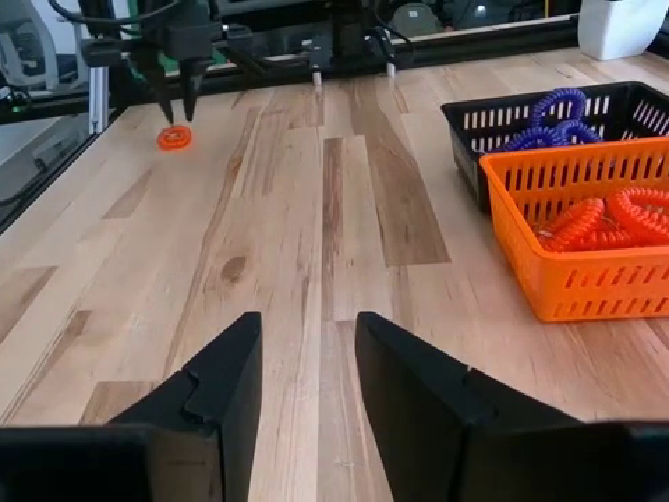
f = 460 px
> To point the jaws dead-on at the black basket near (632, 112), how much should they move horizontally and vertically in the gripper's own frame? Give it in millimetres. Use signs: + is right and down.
[+275, -35]
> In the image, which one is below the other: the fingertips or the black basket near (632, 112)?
the fingertips
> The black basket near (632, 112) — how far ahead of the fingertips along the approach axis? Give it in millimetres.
277
